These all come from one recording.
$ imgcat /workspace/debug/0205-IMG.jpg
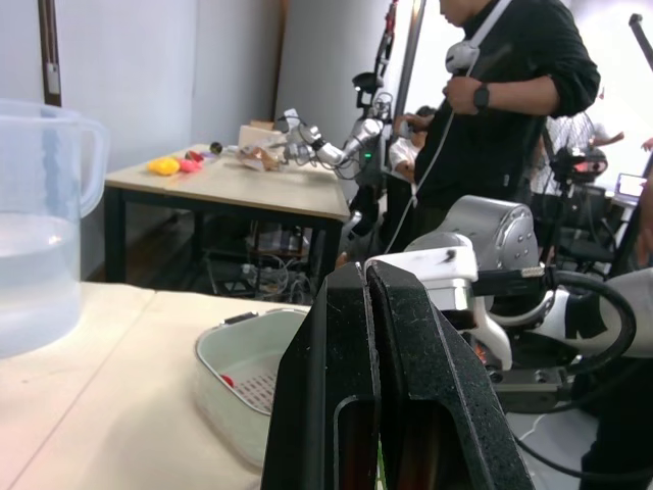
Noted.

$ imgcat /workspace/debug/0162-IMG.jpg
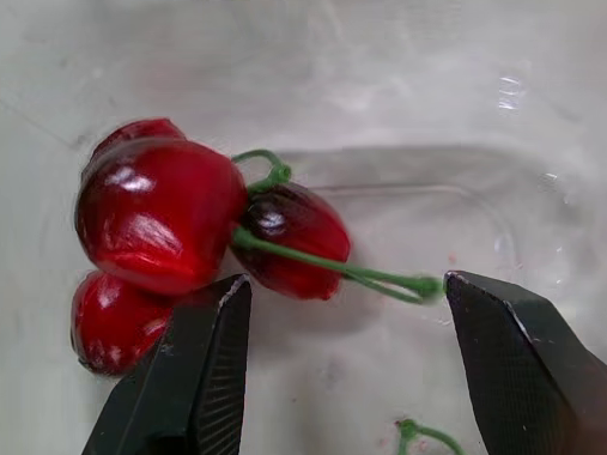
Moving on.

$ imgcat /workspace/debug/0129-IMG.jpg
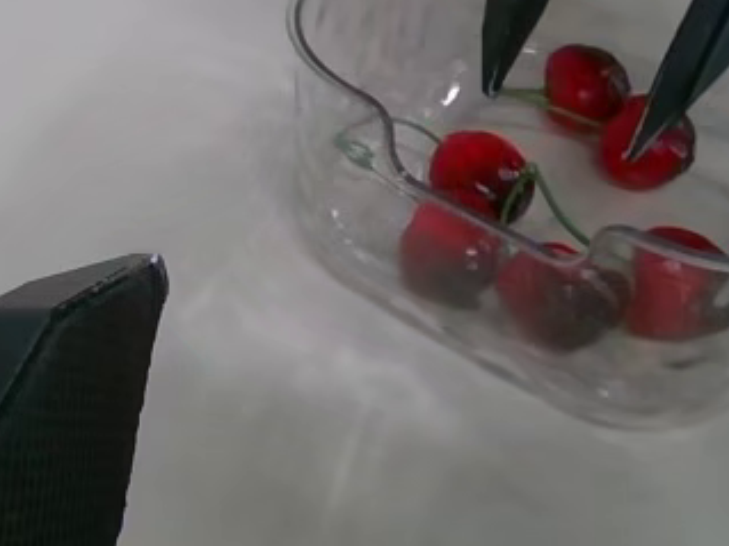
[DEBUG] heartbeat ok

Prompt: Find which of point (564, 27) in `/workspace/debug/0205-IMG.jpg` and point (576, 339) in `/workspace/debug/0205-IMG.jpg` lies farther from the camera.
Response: point (564, 27) in `/workspace/debug/0205-IMG.jpg`

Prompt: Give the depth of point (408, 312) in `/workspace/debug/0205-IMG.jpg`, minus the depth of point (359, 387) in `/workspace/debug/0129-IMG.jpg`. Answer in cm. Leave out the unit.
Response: -17.1

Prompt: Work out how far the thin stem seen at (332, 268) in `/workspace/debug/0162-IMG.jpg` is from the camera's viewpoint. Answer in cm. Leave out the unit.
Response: 11.8

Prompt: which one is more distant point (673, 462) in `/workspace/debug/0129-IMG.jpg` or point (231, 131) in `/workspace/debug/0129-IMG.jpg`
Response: point (231, 131) in `/workspace/debug/0129-IMG.jpg`

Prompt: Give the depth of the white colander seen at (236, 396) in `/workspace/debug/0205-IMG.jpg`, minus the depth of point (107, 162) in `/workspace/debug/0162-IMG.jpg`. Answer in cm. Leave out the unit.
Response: 23.9

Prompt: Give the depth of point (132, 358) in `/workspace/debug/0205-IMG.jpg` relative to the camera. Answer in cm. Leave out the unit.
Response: 47.4

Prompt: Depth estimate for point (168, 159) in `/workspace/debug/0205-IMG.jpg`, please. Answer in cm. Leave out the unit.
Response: 135.9

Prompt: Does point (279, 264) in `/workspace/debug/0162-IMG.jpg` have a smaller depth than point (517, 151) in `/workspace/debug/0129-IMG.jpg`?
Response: yes

